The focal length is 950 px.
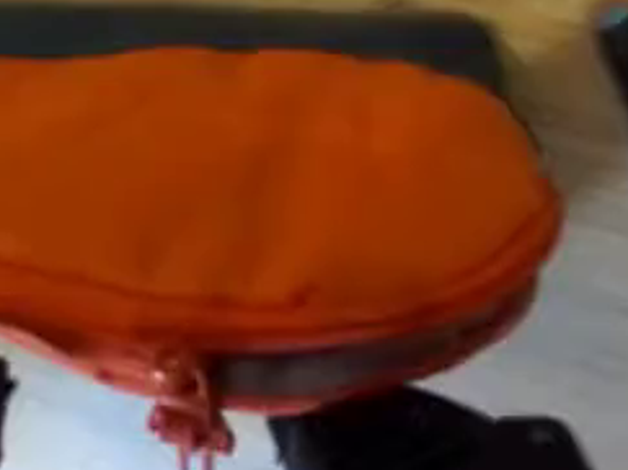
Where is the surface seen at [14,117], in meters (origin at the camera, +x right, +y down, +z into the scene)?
(-0.072, -0.029, 0.222)

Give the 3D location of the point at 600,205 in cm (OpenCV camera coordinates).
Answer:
(6.9, -0.7, 25.4)

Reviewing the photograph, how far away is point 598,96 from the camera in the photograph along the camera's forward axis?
9.73 inches

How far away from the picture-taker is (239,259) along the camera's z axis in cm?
17.9

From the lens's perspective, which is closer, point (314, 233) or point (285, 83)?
point (314, 233)

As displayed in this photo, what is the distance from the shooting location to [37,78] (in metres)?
0.232

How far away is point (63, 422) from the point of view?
31.9cm

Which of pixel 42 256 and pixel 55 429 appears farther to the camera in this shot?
pixel 55 429

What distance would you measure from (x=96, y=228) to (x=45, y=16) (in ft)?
0.317

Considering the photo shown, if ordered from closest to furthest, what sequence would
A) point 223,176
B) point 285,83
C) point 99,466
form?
1. point 223,176
2. point 285,83
3. point 99,466

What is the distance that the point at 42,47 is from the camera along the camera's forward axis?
0.246 metres

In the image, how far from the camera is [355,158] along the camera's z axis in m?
0.197

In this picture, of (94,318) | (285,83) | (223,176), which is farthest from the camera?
(285,83)

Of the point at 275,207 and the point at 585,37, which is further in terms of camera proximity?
the point at 585,37

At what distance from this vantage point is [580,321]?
264 millimetres

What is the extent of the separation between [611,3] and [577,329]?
0.082 metres

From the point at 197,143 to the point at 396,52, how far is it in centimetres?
5.6

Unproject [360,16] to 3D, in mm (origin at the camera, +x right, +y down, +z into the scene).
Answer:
(10, -54, 247)

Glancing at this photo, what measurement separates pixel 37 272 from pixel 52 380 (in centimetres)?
14.4

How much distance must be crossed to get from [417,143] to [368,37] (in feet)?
0.156

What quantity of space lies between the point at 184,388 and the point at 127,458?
0.547 feet

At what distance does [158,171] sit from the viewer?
0.199 meters

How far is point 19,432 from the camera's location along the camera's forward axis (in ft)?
1.068
